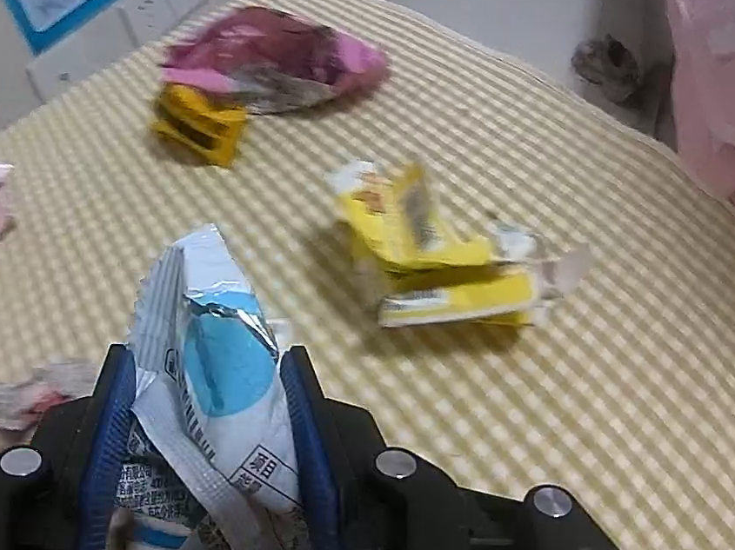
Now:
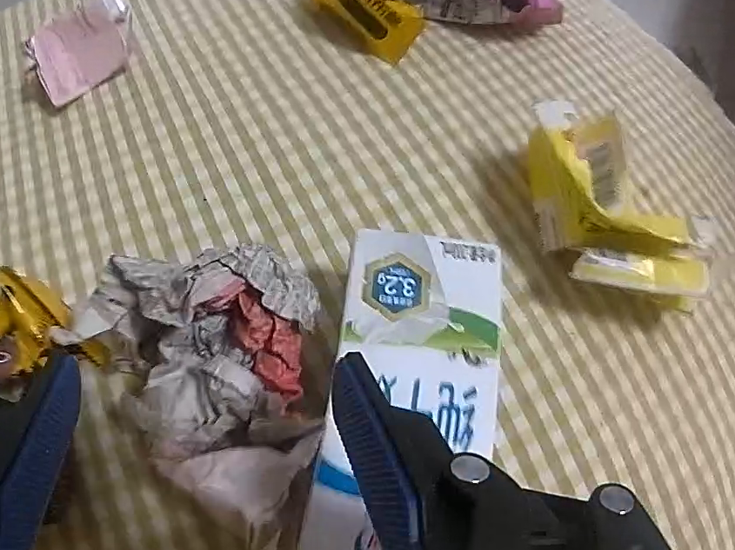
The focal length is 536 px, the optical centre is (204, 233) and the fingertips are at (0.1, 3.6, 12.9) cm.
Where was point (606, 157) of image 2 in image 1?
[417, 201]
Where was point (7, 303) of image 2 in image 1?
out of view
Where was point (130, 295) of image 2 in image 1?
out of view
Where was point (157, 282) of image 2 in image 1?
out of view
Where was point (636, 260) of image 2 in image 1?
[447, 292]
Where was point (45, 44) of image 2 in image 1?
out of view
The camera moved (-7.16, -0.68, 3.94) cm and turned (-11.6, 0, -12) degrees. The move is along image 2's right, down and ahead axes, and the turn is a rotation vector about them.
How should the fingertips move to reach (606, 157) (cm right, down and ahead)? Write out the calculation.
In image 1: (417, 201)
Lens distortion: too large to triangulate
Depth by eye ≈ 17.9 cm
Right of the camera ≈ 17.1 cm
Down from the camera ≈ -3.2 cm
Offset = (right, down, depth) - fingertips = (17.1, -3.2, 17.9) - (0.1, 3.6, 12.9) = (17.0, -6.8, 5.0) cm
If I closed now, would that point be between the fingertips? no
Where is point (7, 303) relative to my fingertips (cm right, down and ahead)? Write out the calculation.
In image 1: out of view, so can't triangulate
Depth by eye ≈ 18.2 cm
Right of the camera ≈ -7.1 cm
Down from the camera ≈ 2.5 cm
Offset = (right, down, depth) - fingertips = (-7.1, 2.5, 18.2) - (0.1, 3.6, 12.9) = (-7.2, -1.1, 5.3) cm
If I closed now, would that point be between the fingertips? no
